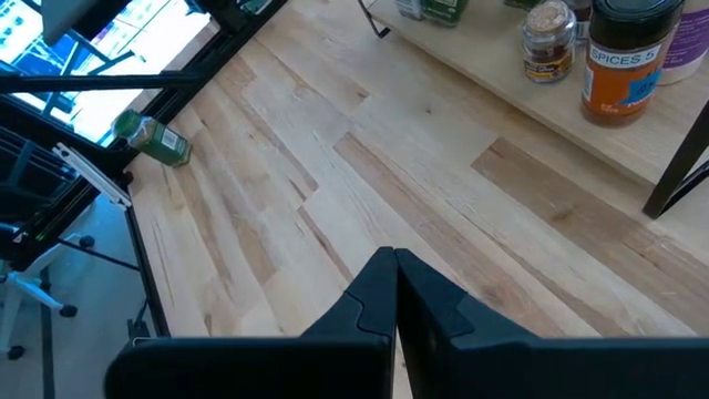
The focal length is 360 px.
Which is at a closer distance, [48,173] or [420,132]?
[420,132]

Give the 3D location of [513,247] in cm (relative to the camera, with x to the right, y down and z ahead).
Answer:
(13.6, 4.2, 31.9)

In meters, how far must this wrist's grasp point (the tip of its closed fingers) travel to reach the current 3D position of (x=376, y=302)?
0.040

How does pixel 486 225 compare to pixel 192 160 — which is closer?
pixel 486 225

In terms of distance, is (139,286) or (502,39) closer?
(502,39)

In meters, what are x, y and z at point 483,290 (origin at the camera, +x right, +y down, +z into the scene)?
(0.108, 0.079, 0.315)

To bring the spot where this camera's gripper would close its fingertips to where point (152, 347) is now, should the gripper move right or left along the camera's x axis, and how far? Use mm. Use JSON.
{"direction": "left", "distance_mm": 31}

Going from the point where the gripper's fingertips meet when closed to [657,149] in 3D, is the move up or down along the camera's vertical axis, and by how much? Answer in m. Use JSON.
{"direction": "up", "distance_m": 0.056}

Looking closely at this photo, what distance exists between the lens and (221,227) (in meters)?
0.500

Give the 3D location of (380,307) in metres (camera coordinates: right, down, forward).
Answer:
(0.004, 0.020, 0.068)

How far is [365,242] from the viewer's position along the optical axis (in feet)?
1.275

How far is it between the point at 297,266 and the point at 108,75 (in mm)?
489

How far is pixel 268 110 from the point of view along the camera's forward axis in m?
0.560

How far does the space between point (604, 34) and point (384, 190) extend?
9.52 inches

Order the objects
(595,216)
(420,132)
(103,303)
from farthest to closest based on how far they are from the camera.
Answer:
(103,303)
(420,132)
(595,216)

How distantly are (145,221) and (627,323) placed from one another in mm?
646

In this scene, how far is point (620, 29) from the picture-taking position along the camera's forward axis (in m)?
0.203

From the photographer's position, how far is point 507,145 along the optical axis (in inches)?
14.17

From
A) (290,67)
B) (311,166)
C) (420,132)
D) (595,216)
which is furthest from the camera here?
(290,67)

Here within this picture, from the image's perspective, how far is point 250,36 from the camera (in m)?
0.676

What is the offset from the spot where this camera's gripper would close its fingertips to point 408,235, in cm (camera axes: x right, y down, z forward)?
(3.8, 1.7, 26.0)

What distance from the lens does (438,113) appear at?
0.414 meters

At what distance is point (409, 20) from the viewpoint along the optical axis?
1.425 feet

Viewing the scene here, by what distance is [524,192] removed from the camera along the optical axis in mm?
334

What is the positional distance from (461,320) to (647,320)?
0.280 m

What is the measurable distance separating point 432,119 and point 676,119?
21.7 cm

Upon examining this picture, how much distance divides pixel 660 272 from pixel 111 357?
6.501ft
